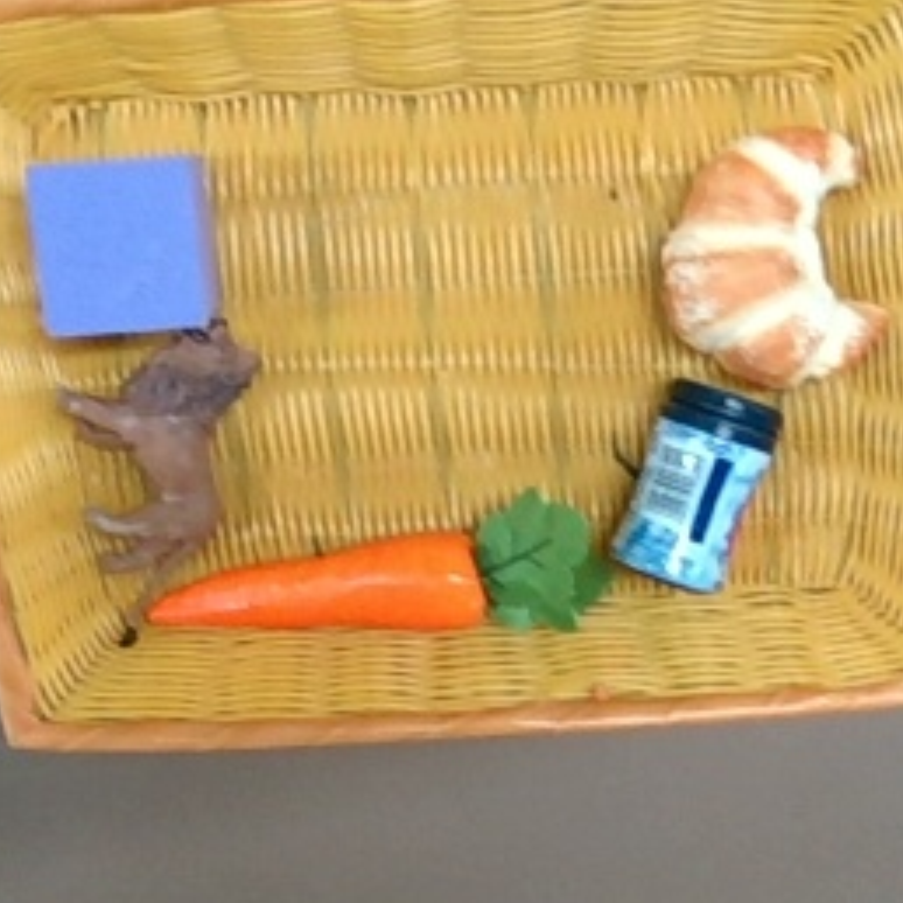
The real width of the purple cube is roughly 6 cm.
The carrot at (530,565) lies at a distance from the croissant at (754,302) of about 13 cm.
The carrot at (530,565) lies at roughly 54 cm from the camera.
